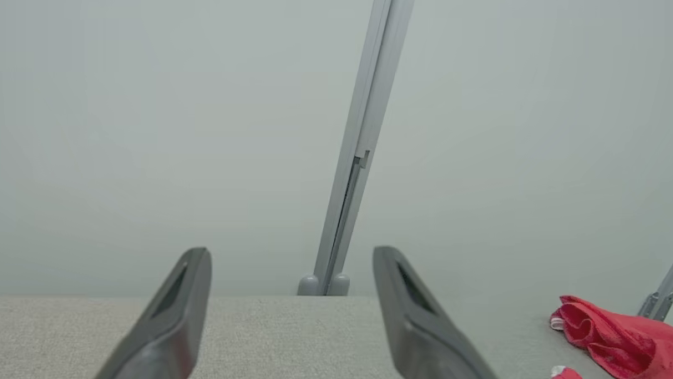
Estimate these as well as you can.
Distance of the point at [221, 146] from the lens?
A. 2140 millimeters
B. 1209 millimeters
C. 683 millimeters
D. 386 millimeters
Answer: C
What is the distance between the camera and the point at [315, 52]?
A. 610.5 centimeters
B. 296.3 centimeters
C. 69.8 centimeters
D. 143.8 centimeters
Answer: C
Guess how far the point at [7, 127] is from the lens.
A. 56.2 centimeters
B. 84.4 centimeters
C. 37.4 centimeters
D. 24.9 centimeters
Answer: A
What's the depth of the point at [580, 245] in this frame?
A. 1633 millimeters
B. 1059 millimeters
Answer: B
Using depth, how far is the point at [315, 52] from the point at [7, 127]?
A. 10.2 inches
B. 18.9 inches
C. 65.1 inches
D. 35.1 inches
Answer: B
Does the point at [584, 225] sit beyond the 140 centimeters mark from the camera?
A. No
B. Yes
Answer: A
